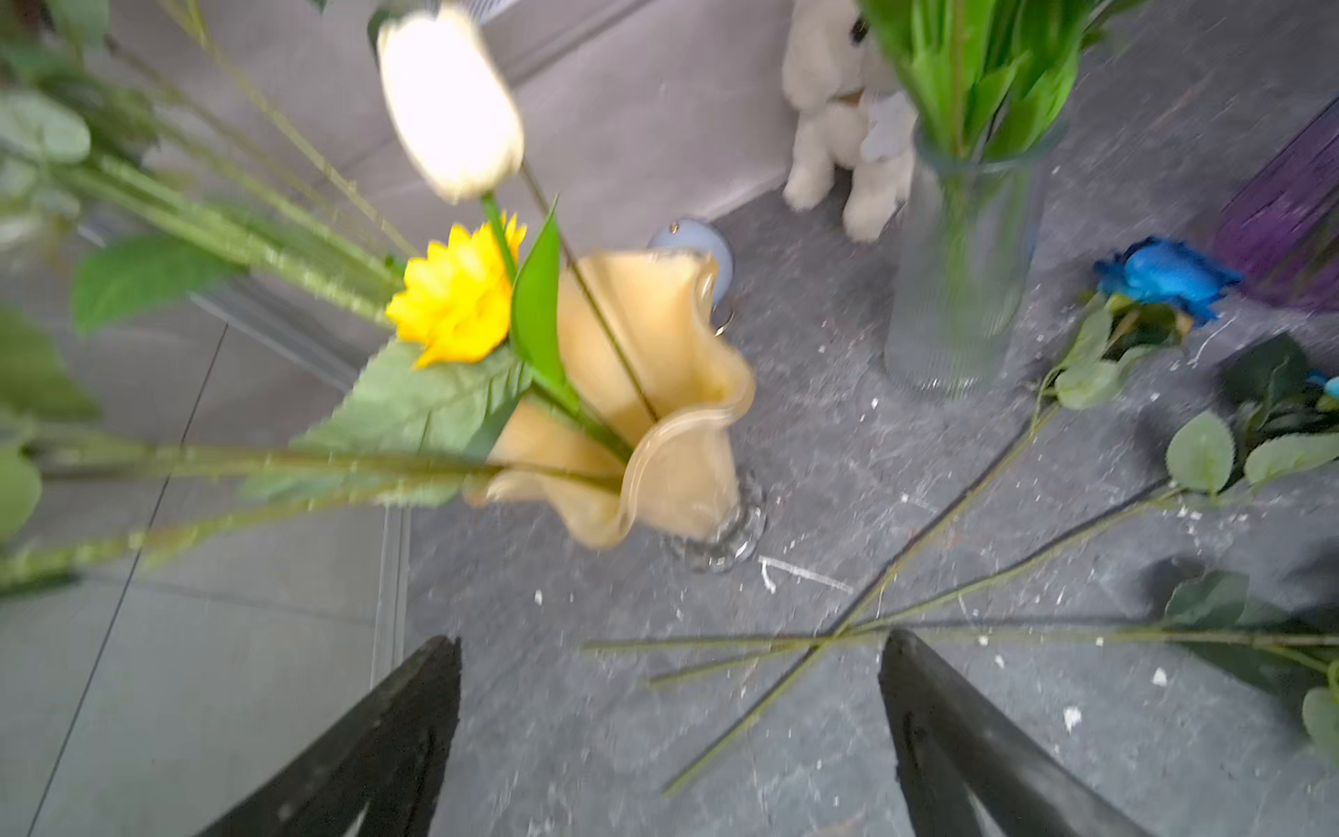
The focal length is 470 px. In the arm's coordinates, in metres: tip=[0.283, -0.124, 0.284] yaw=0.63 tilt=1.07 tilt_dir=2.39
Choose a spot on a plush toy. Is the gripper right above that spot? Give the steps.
Plush toy: at (839, 82)
Where the gripper would land: (802, 704)
Offset right in the picture ≈ 0.104 m
Offset up in the picture ≈ 0.398 m
Picture right, in the arm's axes = (cos(yaw), sin(yaw)) = (cos(0.63), sin(0.63)) = (0.808, 0.589)
Picture up, in the arm's axes = (-sin(yaw), cos(yaw)) = (-0.589, 0.808)
Move = offset right × picture right + offset up × picture up = 0.104 × (0.808, 0.589) + 0.398 × (-0.589, 0.808) = (-0.150, 0.383) m
New position = tip + move = (0.283, -0.124) + (-0.150, 0.383) = (0.133, 0.259) m
Distance to move = √((-0.150)² + 0.383²) = 0.411 m
Lined up (within 0.02 m)? 0.411 ≥ 0.02, so no
